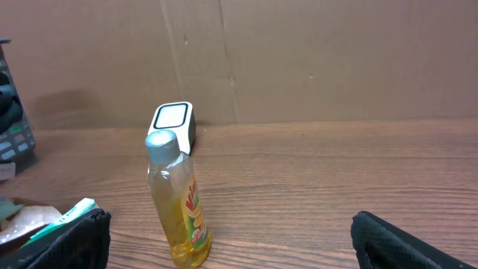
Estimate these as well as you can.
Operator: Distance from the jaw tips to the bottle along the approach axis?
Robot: 12.8 cm
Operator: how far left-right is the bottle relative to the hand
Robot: 6.5 cm left
